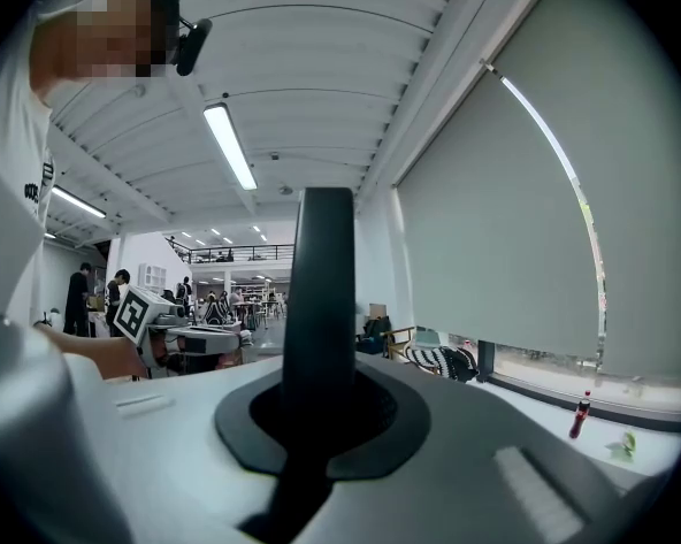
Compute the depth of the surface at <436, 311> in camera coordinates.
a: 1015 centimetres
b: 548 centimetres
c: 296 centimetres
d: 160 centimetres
d
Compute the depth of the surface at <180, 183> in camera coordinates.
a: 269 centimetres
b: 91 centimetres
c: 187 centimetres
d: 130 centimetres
c
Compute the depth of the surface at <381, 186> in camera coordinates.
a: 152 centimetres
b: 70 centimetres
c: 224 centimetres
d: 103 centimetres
c
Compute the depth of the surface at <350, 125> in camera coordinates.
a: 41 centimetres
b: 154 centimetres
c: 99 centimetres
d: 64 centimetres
b
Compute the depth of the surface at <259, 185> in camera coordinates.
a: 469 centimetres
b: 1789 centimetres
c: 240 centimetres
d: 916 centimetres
c
